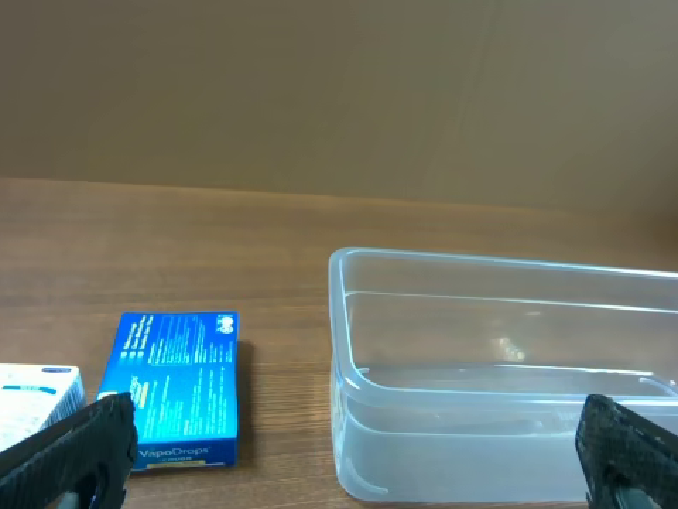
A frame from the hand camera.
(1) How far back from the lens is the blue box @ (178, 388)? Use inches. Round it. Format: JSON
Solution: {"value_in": 11}
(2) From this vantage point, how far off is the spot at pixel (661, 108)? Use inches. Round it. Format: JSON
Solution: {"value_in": 25}
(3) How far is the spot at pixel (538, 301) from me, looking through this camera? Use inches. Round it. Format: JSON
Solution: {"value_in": 13}
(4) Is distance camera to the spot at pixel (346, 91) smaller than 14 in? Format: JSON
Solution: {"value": false}
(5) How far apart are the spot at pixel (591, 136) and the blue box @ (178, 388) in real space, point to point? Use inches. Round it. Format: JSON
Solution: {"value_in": 25}
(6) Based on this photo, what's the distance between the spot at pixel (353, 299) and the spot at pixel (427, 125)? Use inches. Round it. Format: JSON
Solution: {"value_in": 14}
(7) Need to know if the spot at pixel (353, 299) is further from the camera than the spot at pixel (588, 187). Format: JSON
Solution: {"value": false}
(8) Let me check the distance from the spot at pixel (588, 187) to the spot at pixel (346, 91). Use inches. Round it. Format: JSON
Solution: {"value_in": 16}
